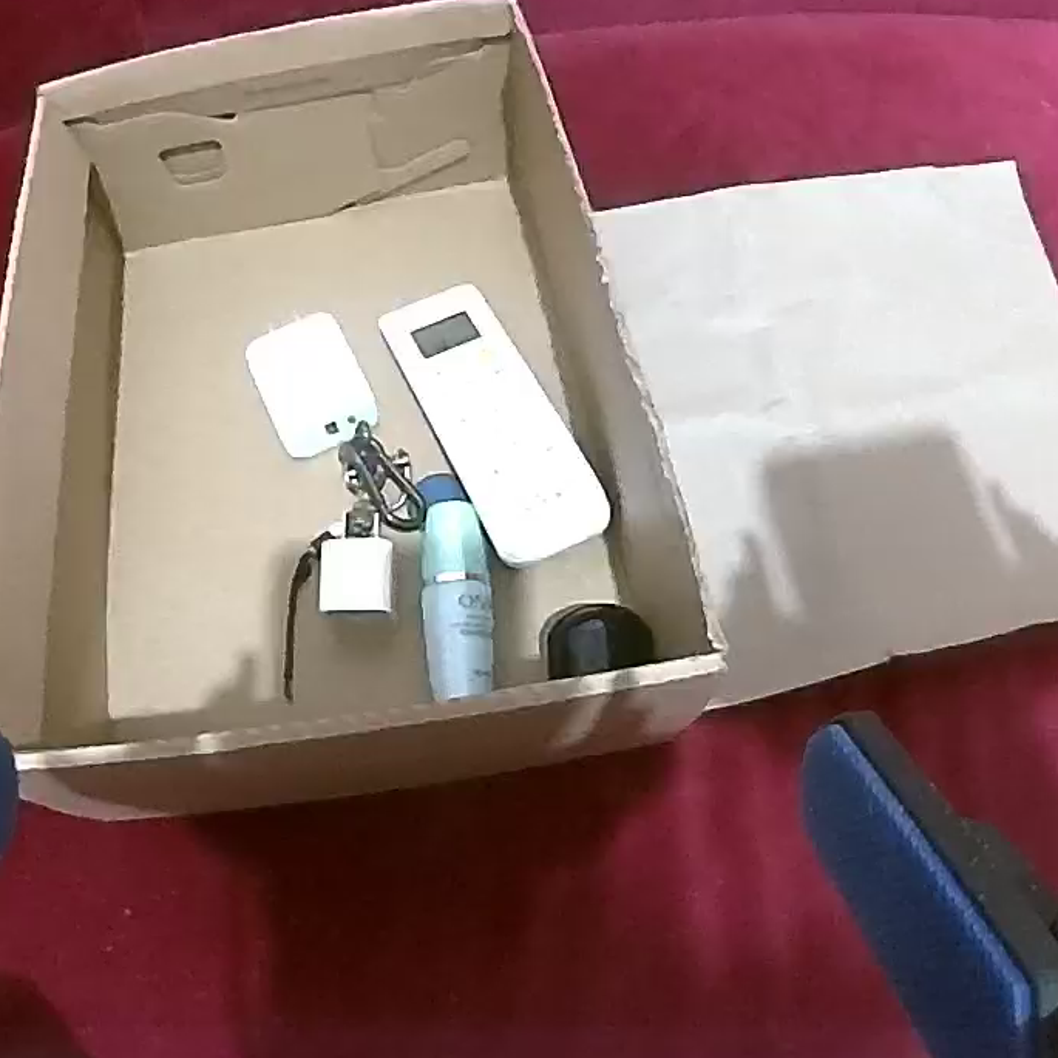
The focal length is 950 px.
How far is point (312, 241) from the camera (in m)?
0.464
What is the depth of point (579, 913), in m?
0.303
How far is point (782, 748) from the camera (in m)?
0.322
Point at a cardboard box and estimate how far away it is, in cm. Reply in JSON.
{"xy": [352, 167], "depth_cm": 44.6}
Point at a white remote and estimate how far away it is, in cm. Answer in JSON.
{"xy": [533, 488], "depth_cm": 35.8}
